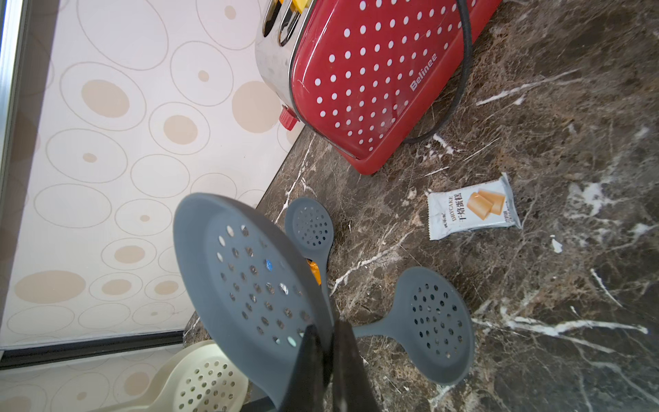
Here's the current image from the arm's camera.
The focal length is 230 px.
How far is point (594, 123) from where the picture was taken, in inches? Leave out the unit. 8.1
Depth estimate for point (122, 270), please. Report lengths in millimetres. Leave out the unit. 584
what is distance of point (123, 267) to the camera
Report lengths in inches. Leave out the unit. 22.9
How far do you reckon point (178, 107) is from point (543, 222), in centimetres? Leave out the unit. 57.2
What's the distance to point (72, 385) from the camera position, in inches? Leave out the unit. 23.3
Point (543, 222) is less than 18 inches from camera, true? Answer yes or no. yes
